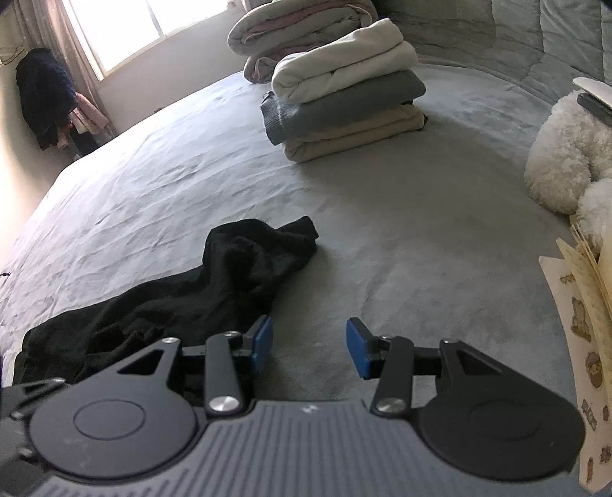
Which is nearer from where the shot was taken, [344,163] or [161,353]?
[161,353]

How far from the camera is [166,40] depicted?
1625 millimetres

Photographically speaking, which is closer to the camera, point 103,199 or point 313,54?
point 313,54

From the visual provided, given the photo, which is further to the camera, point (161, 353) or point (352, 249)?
point (352, 249)

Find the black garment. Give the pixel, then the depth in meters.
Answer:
(179, 301), 0.204 meters

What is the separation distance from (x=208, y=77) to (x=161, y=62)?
46.5 cm

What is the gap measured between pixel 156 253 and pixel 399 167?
12.30 inches

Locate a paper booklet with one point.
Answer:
(585, 306)

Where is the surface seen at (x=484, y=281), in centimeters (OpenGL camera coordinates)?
(12.8, -1.9, -17.8)

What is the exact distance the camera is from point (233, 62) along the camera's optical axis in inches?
74.59

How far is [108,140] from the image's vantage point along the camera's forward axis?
1974mm

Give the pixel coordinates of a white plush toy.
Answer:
[565, 161]

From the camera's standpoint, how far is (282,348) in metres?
0.194

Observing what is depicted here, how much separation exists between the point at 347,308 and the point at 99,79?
9.366 ft

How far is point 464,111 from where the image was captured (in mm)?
332

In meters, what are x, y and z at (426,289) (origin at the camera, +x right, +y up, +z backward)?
(0.085, -0.025, -0.190)

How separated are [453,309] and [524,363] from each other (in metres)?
0.065

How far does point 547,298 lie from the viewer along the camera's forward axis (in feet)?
0.483

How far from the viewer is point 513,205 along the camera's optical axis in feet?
0.691

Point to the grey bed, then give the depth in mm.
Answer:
[402, 237], 230 mm

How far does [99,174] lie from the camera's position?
78.8 cm
